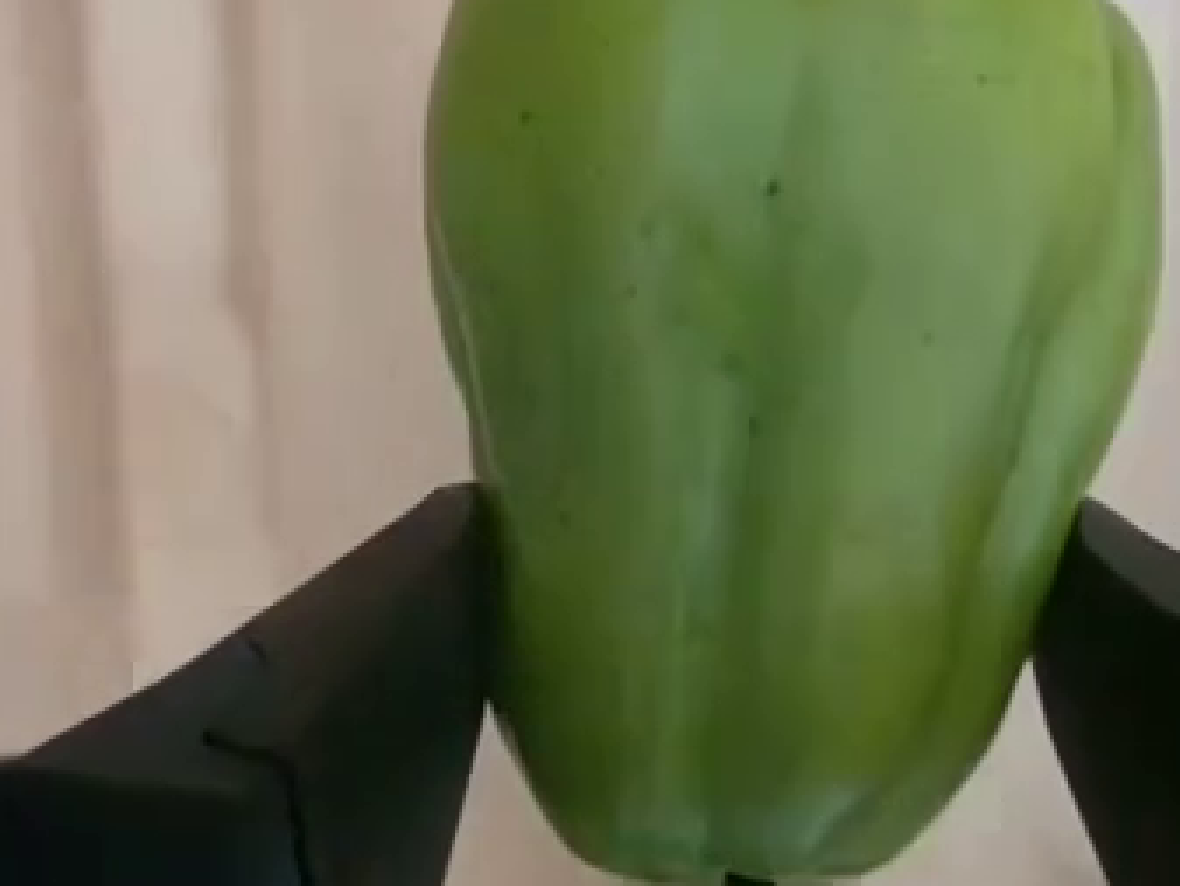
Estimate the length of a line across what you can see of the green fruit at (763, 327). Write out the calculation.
Real span: about 6.1 cm
Opposite edges: (442, 327), (1146, 327)
Span in pixels = 1146 - 442 = 704 px
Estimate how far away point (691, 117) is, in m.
0.083
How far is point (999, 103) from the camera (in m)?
0.086
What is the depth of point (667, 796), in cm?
9.0
